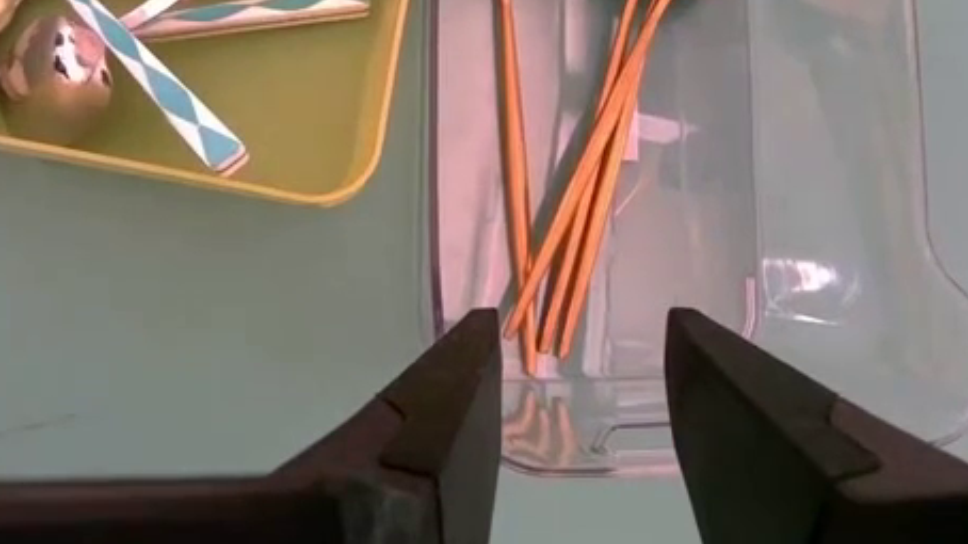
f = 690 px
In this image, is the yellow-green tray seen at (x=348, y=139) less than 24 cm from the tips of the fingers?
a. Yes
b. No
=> a.
